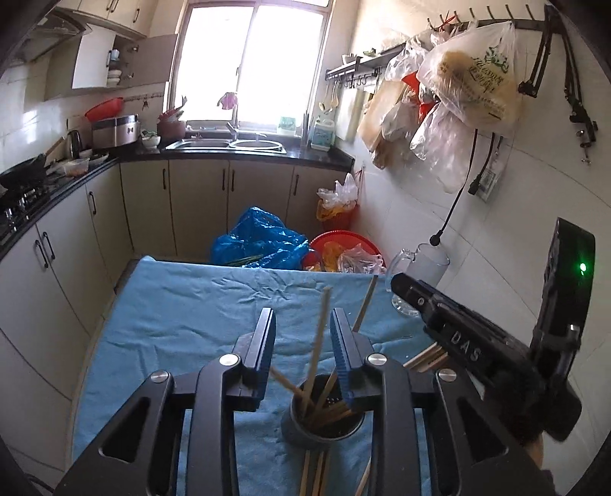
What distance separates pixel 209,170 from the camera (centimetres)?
119.9

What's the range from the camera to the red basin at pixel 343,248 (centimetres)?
97.2

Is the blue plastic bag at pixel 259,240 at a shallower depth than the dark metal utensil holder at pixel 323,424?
No.

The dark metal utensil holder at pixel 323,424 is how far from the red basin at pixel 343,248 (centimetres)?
80.2

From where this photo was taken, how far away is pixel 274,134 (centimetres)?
163.6

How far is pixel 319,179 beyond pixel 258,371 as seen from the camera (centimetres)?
127.3

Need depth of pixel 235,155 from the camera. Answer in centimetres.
118.6

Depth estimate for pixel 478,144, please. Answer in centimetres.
46.2

